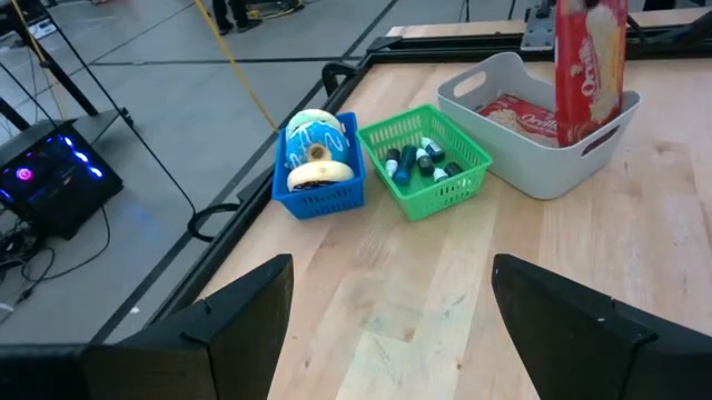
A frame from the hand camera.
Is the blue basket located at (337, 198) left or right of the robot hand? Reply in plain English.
With respect to the fingers, the blue basket located at (337, 198) is located on the left.
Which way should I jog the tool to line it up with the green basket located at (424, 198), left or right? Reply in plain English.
To reach the green basket located at (424, 198), the hand has to go right.
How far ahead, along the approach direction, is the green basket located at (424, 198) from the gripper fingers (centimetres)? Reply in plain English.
The remaining forward travel before the fingers are even with the green basket located at (424, 198) is 27.5 cm.
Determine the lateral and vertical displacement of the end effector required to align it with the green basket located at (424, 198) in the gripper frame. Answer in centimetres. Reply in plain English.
In the tool frame, pointing the fingers straight at the green basket located at (424, 198) calls for a shift of 6.0 cm right and 7.3 cm down.
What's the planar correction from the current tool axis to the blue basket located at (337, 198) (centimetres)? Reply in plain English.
The sideways and vertical offset from the gripper's axis to the blue basket located at (337, 198) is 3.7 cm left and 8.9 cm down.
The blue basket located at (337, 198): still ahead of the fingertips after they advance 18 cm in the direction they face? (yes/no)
yes
